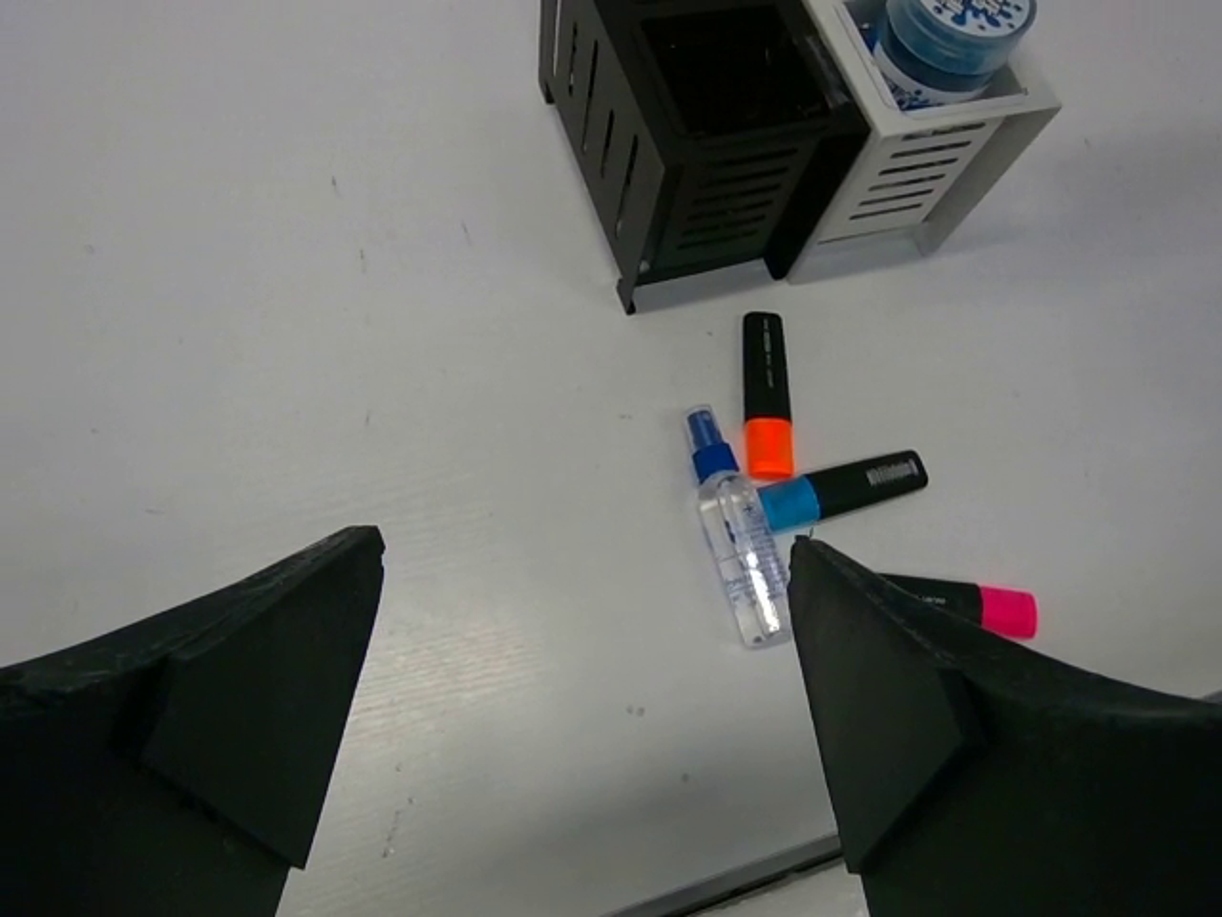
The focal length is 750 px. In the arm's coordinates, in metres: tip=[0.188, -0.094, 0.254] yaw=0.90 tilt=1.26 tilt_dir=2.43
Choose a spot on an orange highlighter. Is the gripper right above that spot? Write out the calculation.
Orange highlighter: pixel (766, 392)
Where the gripper would land: (535, 675)
Gap right in the image: about 0.123 m
Gap up in the image: about 0.157 m
Image right, in the arm's axes = (cos(yaw), sin(yaw)) = (cos(0.90), sin(0.90)) = (0.622, 0.783)
Image up, in the arm's axes = (-sin(yaw), cos(yaw)) = (-0.783, 0.622)
Move = gap right * image right + gap up * image up = 0.123 * (0.622, 0.783) + 0.157 * (-0.783, 0.622) = (-0.046, 0.194) m
Target = tip + move = (0.188, -0.094) + (-0.046, 0.194) = (0.142, 0.100) m
Length of the move = sqrt((-0.046)^2 + 0.194^2) = 0.199 m
Lined up (within 0.02 m)? 0.199 >= 0.02, so no
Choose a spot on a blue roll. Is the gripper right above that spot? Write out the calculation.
Blue roll: pixel (955, 29)
Where the gripper would land: (535, 675)
Gap right in the image: about 0.168 m
Gap up in the image: about 0.266 m
Image right, in the arm's axes = (cos(yaw), sin(yaw)) = (cos(0.90), sin(0.90)) = (0.622, 0.783)
Image up, in the arm's axes = (-sin(yaw), cos(yaw)) = (-0.783, 0.622)
Move = gap right * image right + gap up * image up = 0.168 * (0.622, 0.783) + 0.266 * (-0.783, 0.622) = (-0.104, 0.297) m
Target = tip + move = (0.188, -0.094) + (-0.104, 0.297) = (0.084, 0.203) m
Length of the move = sqrt((-0.104)^2 + 0.297^2) = 0.315 m
Lined up (within 0.02 m)? 0.315 >= 0.02, so no
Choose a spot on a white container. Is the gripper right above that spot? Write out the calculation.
White container: pixel (946, 163)
Where the gripper would land: (535, 675)
Gap right in the image: about 0.209 m
Gap up in the image: about 0.268 m
Image right, in the arm's axes = (cos(yaw), sin(yaw)) = (cos(0.90), sin(0.90)) = (0.622, 0.783)
Image up, in the arm's axes = (-sin(yaw), cos(yaw)) = (-0.783, 0.622)
Move = gap right * image right + gap up * image up = 0.209 * (0.622, 0.783) + 0.268 * (-0.783, 0.622) = (-0.080, 0.330) m
Target = tip + move = (0.188, -0.094) + (-0.080, 0.330) = (0.108, 0.236) m
Length of the move = sqrt((-0.080)^2 + 0.330^2) = 0.340 m
Lined up (within 0.02 m)? 0.340 >= 0.02, so no
